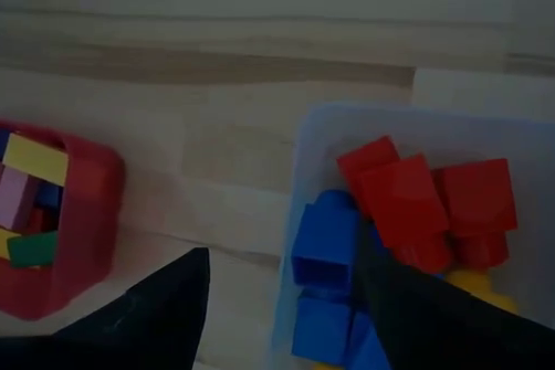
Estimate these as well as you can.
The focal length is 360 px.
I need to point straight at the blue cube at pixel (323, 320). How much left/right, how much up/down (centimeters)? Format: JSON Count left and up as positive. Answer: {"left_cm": -2.9, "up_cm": -8.5}
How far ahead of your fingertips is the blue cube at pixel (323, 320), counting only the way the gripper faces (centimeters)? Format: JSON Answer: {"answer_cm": 7.7}
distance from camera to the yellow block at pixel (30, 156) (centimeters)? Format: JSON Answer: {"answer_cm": 25.8}
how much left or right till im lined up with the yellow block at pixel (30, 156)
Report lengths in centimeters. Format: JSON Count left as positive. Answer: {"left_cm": 17.5}
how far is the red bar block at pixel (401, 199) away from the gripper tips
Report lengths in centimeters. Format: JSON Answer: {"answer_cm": 9.4}
